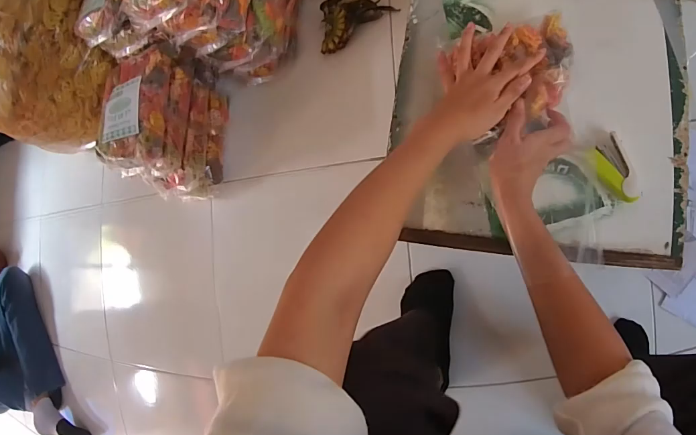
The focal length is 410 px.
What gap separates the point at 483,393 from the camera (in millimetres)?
596

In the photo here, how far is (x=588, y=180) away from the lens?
1.409ft

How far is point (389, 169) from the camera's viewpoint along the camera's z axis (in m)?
0.34

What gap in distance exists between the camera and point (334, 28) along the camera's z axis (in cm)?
72.2

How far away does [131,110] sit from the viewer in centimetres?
60.5

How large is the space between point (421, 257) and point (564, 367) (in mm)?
389

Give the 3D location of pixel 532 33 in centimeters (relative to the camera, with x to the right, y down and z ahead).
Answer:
(21.3, -21.8, 41.6)

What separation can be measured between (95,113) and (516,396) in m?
0.99

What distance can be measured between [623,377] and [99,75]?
98.0 centimetres

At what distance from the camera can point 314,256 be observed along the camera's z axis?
287mm

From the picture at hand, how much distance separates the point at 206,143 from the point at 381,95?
346 millimetres

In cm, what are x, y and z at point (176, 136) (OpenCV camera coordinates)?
(-31.0, -13.5, 67.8)

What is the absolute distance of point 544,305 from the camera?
0.33 metres

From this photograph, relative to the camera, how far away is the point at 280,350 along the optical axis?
0.24 metres

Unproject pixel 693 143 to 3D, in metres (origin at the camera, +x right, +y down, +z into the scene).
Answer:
(0.567, -0.117, 0.494)

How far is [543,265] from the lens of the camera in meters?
0.33
